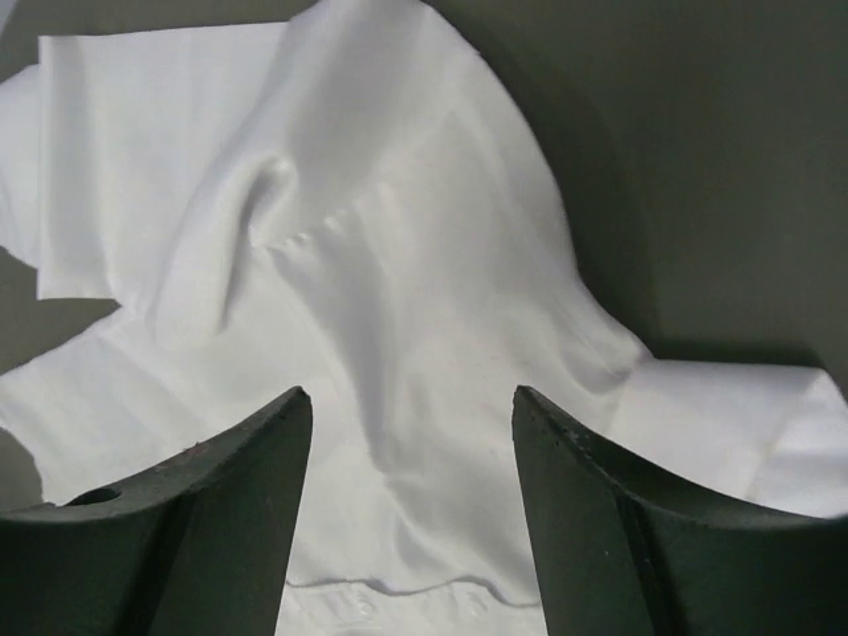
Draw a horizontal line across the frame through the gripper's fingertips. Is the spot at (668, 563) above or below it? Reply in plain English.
In the frame, the spot at (668, 563) is below the gripper's fingertips.
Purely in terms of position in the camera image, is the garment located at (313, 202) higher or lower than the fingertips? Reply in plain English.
In the camera image, the garment located at (313, 202) appears higher than the fingertips.
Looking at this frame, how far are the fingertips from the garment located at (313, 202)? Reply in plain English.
The garment located at (313, 202) lies roughly 11 centimetres from the fingertips.
